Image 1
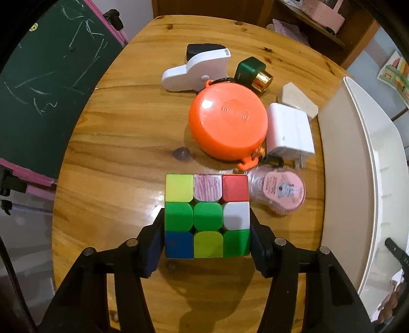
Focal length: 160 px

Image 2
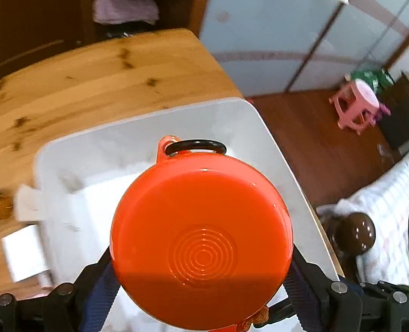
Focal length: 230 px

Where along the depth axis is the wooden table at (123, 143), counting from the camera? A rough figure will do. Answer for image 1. 16 cm.
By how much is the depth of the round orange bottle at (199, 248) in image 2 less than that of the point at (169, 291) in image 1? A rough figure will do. 4 cm.
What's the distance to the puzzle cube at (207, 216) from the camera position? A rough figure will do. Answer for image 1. 9 cm.
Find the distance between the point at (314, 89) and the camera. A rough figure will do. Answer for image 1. 21 cm.
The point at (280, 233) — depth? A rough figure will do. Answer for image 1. 15 cm.
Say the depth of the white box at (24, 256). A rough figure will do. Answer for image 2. 18 cm.
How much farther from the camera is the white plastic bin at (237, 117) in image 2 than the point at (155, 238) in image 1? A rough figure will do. 20 cm.
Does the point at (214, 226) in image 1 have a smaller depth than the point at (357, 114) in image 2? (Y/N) Y.
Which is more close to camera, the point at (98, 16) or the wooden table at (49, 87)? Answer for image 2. The wooden table at (49, 87).
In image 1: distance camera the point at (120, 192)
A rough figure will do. 15 cm.
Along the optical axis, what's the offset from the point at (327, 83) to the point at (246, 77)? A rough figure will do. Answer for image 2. -39 cm.
